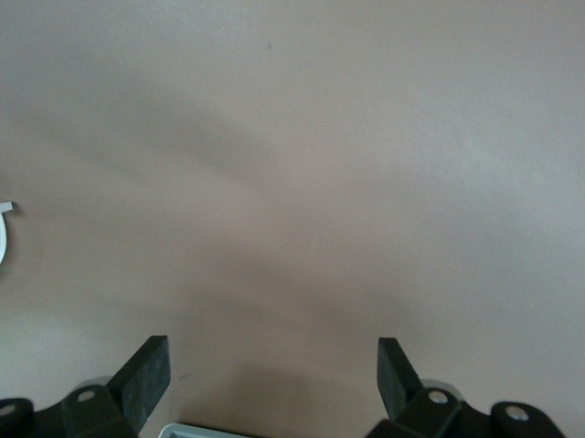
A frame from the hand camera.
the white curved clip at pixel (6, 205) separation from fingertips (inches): 13.8
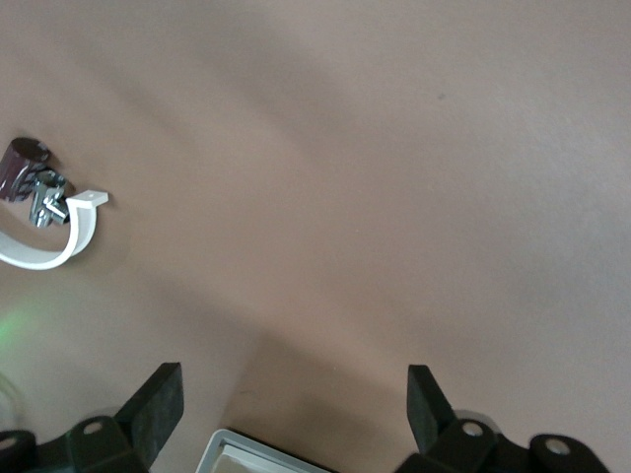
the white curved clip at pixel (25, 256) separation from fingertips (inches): 15.1
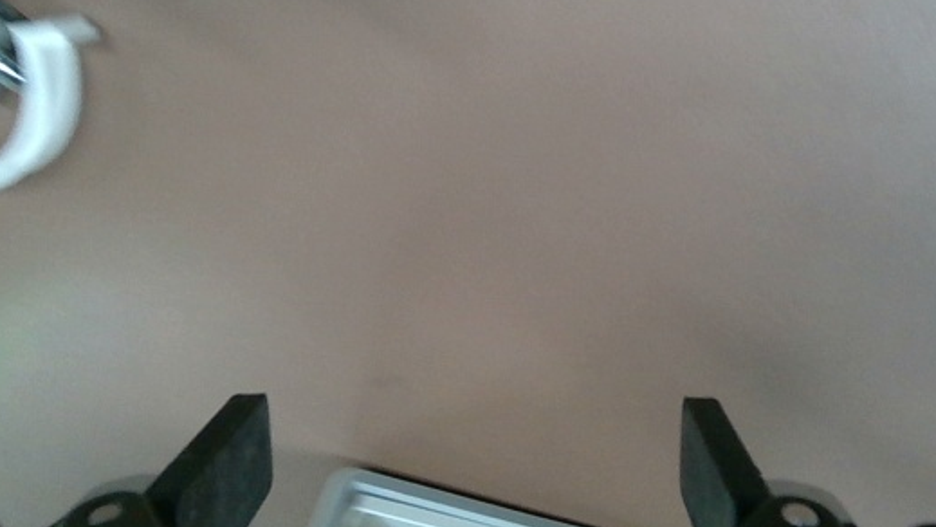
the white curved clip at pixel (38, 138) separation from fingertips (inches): 13.5
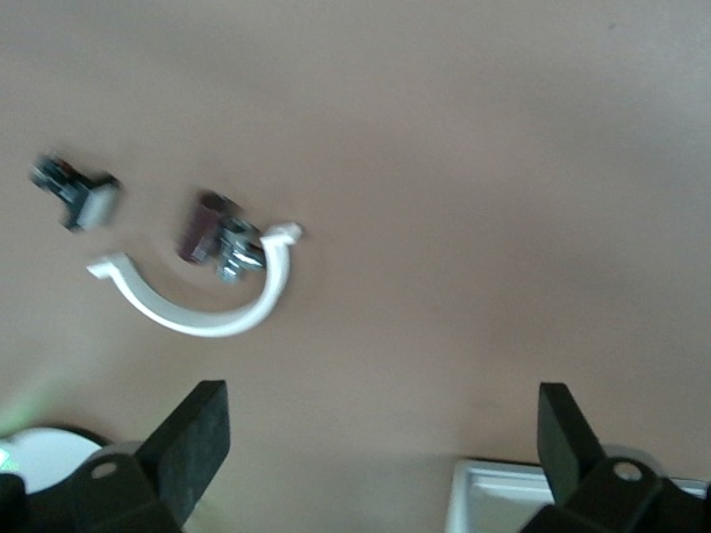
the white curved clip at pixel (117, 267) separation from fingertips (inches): 16.4
